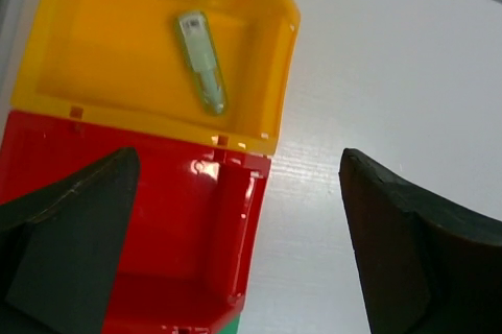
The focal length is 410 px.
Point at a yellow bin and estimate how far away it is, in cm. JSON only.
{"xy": [105, 63], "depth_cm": 30.9}
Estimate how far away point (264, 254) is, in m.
0.352
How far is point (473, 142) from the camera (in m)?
0.428
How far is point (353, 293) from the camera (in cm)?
37.9
